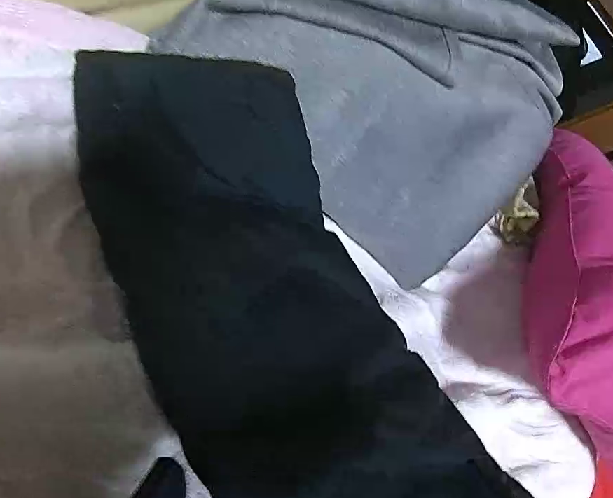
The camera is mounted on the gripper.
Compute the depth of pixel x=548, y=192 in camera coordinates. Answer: 36.2 centimeters
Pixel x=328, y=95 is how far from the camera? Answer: 23.7 centimeters
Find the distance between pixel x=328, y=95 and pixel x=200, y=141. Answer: 11.0 centimeters
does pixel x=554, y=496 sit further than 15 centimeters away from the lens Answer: Yes
